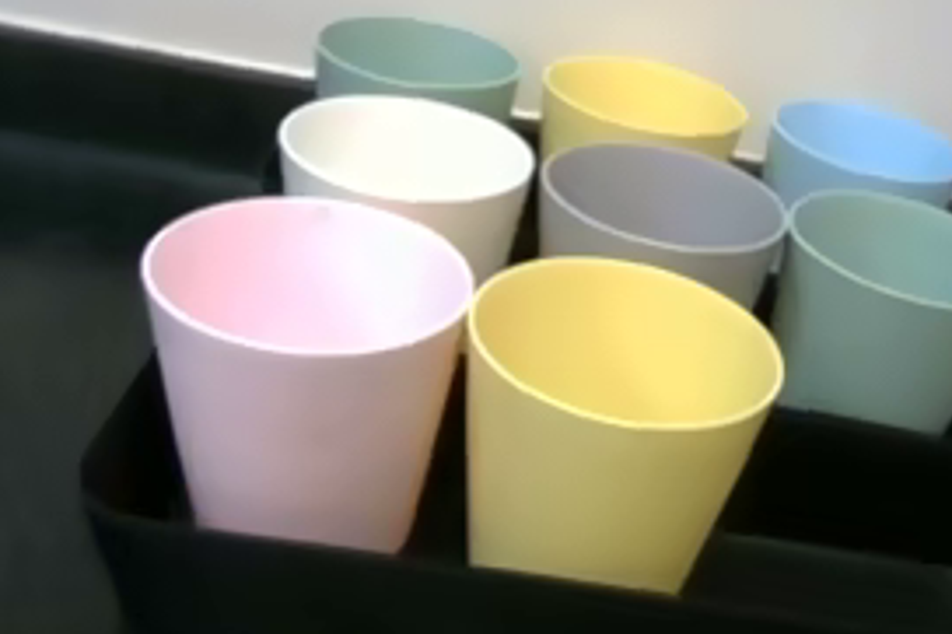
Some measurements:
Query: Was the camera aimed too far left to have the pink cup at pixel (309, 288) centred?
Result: no
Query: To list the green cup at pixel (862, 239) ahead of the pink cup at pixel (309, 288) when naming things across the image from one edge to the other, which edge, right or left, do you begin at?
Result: right
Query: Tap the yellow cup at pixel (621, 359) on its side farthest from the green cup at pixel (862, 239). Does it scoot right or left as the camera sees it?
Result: right
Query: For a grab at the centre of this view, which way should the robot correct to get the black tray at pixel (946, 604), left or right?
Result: right
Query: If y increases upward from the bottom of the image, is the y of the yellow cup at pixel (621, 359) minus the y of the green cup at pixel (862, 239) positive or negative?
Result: negative
